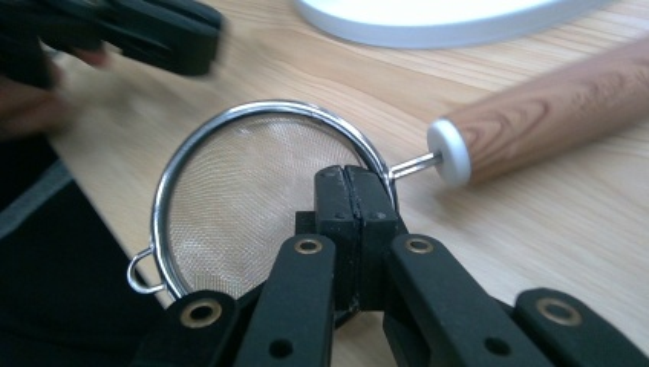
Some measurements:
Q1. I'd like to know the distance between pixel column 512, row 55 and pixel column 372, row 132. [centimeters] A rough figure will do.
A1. About 6 cm.

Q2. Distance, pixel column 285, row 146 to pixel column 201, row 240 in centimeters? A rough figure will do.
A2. About 4 cm.

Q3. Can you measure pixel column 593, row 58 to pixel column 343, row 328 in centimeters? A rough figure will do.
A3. About 11 cm.

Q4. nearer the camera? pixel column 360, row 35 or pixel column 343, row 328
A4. Pixel column 343, row 328.

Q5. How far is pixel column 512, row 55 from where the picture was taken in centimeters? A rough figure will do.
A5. About 13 cm.

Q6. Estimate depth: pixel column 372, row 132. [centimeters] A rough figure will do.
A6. About 13 cm.

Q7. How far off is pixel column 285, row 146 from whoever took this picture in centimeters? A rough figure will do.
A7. About 11 cm.

